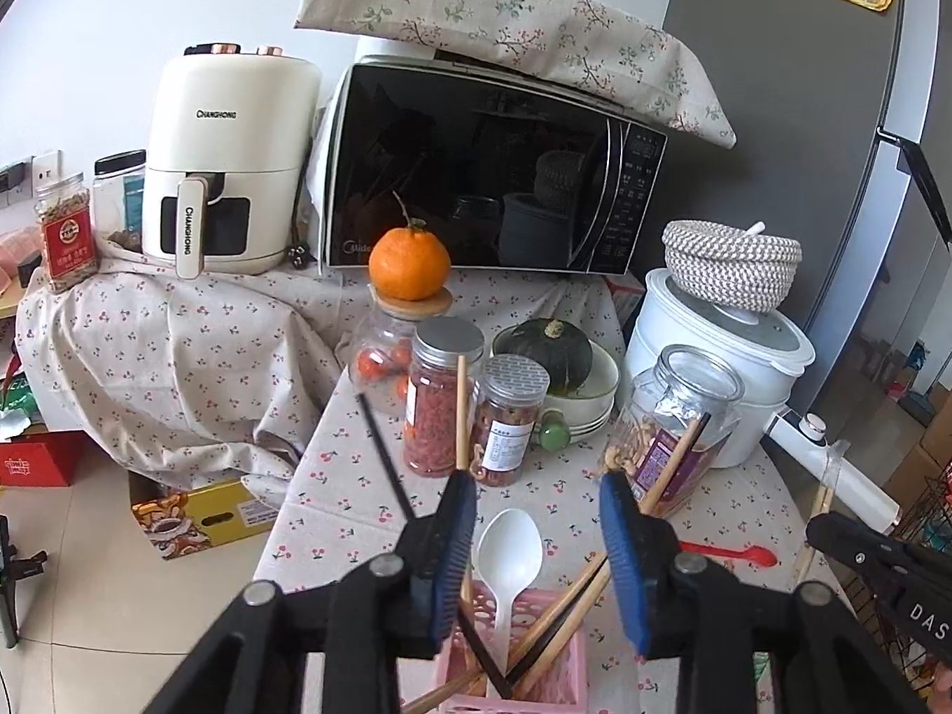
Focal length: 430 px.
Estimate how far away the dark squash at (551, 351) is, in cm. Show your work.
True size ≈ 9.7 cm
Opposite edges: (516, 325), (586, 377)
Apparent size = √((586 - 516)² + (377 - 325)²) = 87 px
Depth = focal length × true size / apparent size = 430 × 9.7 / 87 = 47.9 cm
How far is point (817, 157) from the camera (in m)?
0.496
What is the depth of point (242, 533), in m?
0.543
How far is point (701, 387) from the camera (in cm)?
35.0
